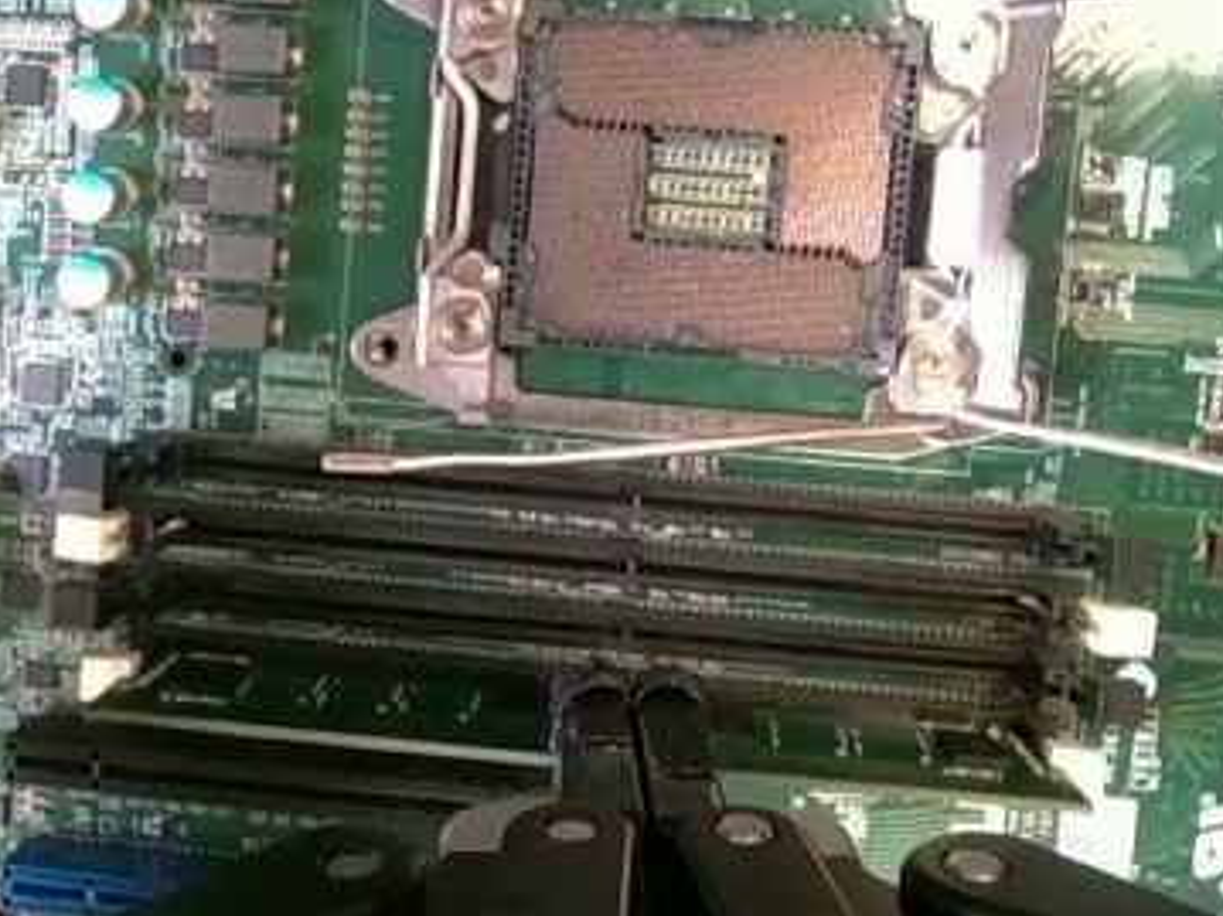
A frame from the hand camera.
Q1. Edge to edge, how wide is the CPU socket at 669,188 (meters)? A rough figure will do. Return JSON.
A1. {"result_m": 0.06}

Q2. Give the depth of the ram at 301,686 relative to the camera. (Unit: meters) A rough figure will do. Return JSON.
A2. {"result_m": 0.19}

